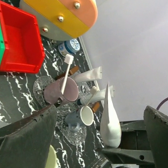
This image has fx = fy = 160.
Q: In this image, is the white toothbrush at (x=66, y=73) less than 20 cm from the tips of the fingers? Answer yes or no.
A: No
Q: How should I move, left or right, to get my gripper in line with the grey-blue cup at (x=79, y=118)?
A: Left
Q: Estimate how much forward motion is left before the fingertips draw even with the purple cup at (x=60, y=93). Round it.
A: Approximately 0.21 m
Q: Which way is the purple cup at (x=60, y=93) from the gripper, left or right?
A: Left
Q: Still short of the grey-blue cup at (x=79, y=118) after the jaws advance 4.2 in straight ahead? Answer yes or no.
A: Yes
